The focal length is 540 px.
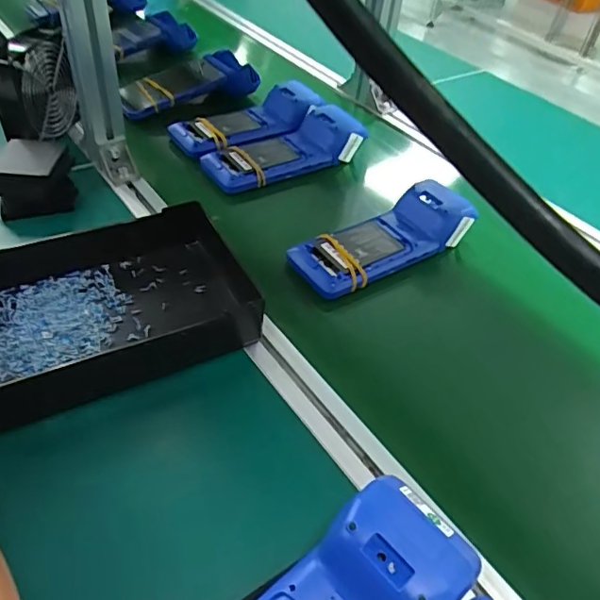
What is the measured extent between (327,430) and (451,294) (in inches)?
8.89

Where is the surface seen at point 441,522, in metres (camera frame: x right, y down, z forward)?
(0.088, 0.138, 0.333)

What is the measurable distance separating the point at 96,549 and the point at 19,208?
14.14 inches

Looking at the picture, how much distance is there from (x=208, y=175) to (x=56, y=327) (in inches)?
11.12

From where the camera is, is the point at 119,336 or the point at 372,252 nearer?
the point at 119,336

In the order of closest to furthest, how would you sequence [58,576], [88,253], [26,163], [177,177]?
1. [58,576]
2. [88,253]
3. [26,163]
4. [177,177]

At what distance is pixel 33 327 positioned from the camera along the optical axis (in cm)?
46.7

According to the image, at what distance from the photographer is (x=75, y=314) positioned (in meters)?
0.482

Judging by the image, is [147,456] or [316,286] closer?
[147,456]

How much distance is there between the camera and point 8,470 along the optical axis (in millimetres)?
414

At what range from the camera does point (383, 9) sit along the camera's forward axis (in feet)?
2.695

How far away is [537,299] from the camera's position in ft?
2.286

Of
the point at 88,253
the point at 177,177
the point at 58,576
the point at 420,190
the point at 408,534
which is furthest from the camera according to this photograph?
the point at 177,177

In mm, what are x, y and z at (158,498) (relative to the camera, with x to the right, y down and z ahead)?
(-121, 169, 457)

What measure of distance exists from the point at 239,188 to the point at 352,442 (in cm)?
36.2

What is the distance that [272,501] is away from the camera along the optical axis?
1.531 feet

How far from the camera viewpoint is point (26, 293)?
49.2 cm

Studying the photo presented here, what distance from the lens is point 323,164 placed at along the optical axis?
73.6 cm

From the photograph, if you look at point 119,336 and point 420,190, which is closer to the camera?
point 119,336

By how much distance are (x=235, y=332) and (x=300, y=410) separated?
0.087 meters

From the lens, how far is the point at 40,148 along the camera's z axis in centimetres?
58.8

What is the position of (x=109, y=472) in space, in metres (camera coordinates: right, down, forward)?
(-0.157, 0.142, 0.444)

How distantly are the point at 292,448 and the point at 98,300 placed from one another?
22.6cm
